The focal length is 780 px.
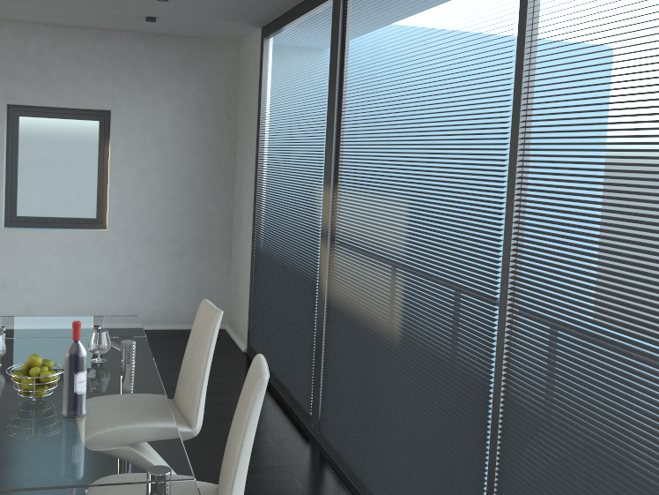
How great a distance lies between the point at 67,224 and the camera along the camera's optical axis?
708 cm

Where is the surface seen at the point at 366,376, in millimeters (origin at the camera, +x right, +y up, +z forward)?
(184, -636, 3922)

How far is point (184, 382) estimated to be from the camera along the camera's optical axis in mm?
3601

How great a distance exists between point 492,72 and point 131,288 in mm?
5032

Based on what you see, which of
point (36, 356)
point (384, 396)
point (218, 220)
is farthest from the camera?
point (218, 220)

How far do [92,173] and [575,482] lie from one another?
18.9 ft

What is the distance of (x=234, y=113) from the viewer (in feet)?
23.7

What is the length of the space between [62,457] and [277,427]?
262cm

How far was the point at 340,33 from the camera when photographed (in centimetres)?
442

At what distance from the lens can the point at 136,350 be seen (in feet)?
11.7

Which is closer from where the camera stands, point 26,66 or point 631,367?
point 631,367

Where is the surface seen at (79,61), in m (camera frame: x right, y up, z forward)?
(-2.21, 1.64, 6.75)

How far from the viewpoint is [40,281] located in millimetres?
6879

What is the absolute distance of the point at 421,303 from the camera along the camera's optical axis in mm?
3312

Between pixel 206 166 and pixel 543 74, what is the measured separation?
5.06 meters

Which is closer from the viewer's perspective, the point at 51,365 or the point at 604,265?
the point at 604,265

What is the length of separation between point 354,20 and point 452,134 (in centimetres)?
146

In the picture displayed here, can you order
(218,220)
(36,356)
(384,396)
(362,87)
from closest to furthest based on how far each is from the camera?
1. (36,356)
2. (384,396)
3. (362,87)
4. (218,220)

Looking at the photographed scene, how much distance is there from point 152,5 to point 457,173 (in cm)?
341

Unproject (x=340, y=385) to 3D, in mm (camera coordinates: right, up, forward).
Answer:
(57, -742, 4276)

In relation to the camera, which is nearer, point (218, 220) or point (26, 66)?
point (26, 66)

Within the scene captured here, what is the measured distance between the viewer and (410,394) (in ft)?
11.2

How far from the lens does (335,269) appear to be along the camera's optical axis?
4420 millimetres
